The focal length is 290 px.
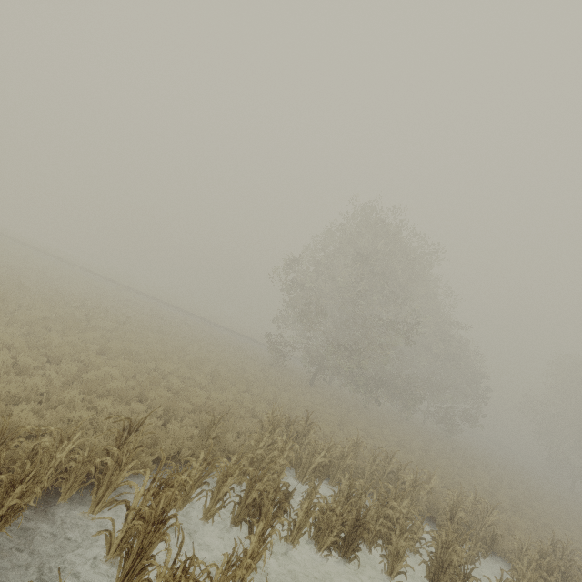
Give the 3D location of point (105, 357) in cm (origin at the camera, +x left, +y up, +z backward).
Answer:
(785, -282, -1229)

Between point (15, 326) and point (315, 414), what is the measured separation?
50.0 feet

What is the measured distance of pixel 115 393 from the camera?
9.42m

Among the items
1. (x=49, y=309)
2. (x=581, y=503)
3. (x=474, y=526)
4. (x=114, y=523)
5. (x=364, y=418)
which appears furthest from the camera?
(x=581, y=503)

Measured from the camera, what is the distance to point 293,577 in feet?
21.9

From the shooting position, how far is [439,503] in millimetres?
11836

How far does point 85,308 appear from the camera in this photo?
18.0m

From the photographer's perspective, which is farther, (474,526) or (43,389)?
(474,526)

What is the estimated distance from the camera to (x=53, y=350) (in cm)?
1030

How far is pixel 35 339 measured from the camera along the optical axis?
442 inches

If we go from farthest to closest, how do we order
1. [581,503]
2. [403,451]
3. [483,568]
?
[581,503] > [403,451] > [483,568]

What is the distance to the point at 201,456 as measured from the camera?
655cm

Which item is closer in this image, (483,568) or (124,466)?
(124,466)

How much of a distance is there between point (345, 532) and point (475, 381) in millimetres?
31933

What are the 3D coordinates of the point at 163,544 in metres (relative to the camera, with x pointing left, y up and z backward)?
(2.54, -5.04, -5.79)

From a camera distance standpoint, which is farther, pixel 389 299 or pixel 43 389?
pixel 389 299

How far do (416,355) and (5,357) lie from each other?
32685 mm

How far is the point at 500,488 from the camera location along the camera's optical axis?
2120 centimetres
